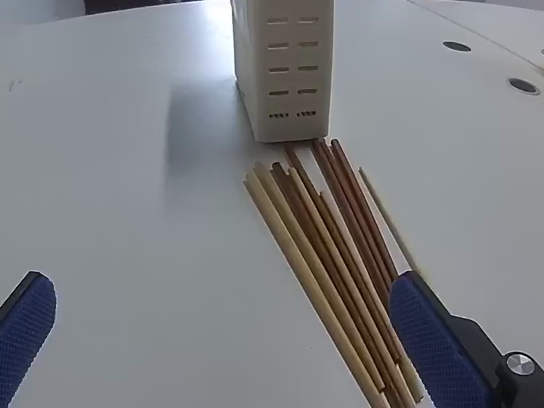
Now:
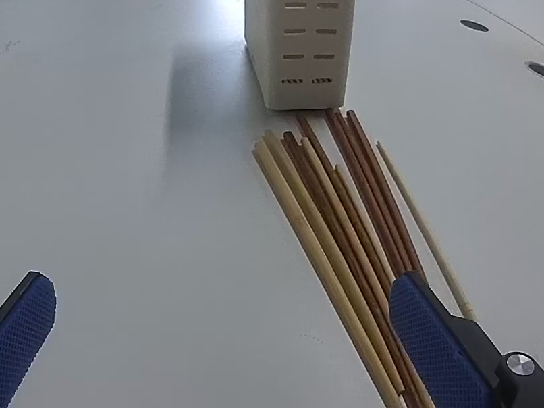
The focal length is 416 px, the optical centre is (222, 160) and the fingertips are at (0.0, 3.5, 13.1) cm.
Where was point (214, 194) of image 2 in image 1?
[210, 221]
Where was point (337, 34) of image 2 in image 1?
[318, 70]
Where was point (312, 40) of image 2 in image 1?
[295, 77]
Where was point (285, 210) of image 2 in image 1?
[274, 234]
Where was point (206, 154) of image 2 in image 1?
[200, 184]
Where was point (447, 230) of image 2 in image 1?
[424, 247]
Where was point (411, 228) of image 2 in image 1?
[391, 247]
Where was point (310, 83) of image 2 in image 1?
[295, 116]
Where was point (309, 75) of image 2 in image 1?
[294, 109]
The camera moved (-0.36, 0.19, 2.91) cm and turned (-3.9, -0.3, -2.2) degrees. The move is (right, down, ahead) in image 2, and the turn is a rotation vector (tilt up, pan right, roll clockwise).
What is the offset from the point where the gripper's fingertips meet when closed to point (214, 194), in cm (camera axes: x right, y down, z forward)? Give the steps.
Match in image 1: (210, 221)
Lens distortion: small
Corrected for the turn = (210, 221) rotated by (3.9, 0.3, 2.2) degrees = (210, 192)
Shift in x = 210 - 214 = -4 px, too small to triangulate
Depth by eye ≈ 28.2 cm
Right of the camera = (x - centre x) * depth / focal length = (214 - 222) * 28.2 / 416 = -0.5 cm
Down from the camera = (y - centre y) * depth / focal length = (194 - 160) * 28.2 / 416 = 2.3 cm
From the fingertips = (right, down, depth) - fingertips = (-0.5, 2.3, 28.2) - (0.0, 3.5, 13.1) = (-0.5, -1.2, 15.1) cm
Is that point where the fingertips would close? no
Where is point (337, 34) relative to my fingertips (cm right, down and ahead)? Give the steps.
Match in image 1: (318, 70)
Lens distortion: too large to triangulate
Depth by eye ≈ 32.6 cm
Right of the camera ≈ 9.5 cm
Down from the camera ≈ -10.5 cm
From the fingertips = (right, down, depth) - fingertips = (9.5, -10.5, 32.6) - (0.0, 3.5, 13.1) = (9.5, -14.0, 19.5) cm
Is that point where the fingertips would close? no
